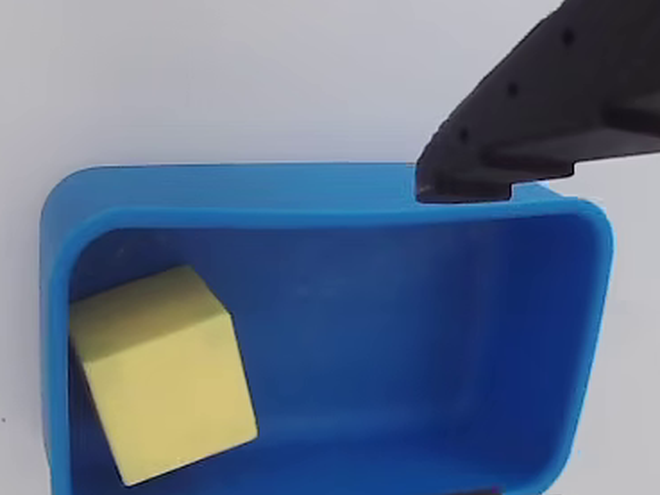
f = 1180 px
What depth does the camera see pixel [380, 38] at in metres? Round it. Reply in plain English.
Estimated at 0.27 m.

Based on this photo, what's the distance between pixel [312, 365] and pixel [278, 276] in metres? Round it. Reply in plain English.
My estimate is 0.03 m.

How long would a straight line from pixel [380, 38] to pixel [118, 133] be in metres? Round it. Reply in plain English.
Around 0.06 m, point to point.

How far away from the viewer does pixel [496, 38] sit in metres? Round it. Reply in plain English.
Somewhere near 0.28 m.

